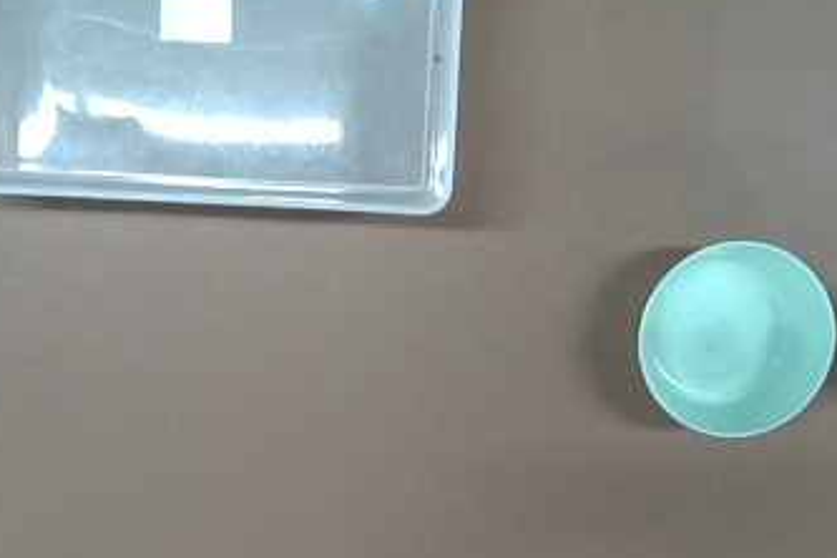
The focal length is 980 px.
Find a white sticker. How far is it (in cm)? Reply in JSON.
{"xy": [194, 8], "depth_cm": 60.1}
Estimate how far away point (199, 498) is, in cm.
65.2
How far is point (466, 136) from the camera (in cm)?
60.9
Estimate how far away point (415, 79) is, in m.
0.606
